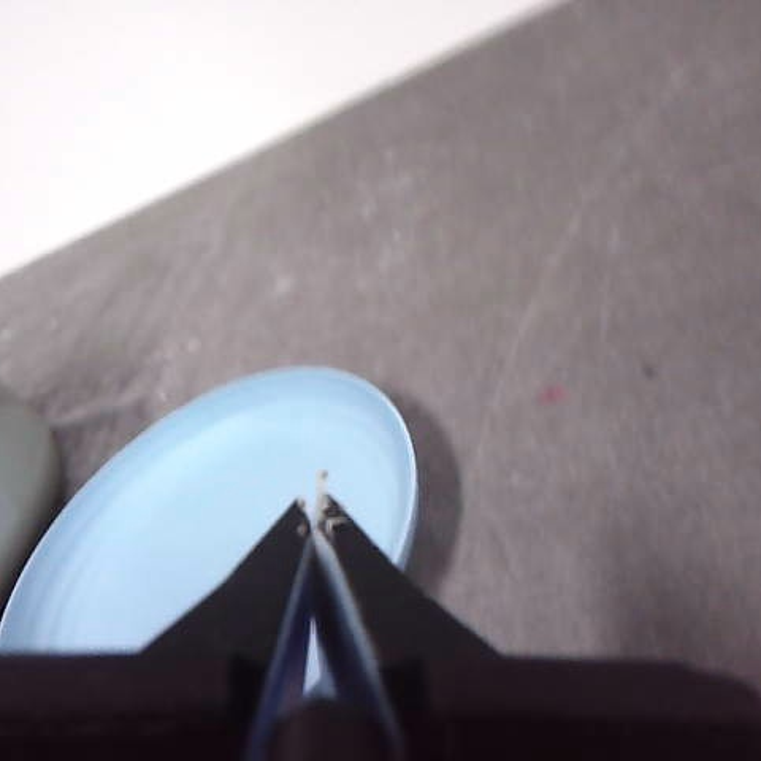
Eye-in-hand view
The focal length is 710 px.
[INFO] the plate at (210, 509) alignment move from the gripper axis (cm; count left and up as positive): 4.9, -10.8
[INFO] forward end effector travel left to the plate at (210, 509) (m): 0.177
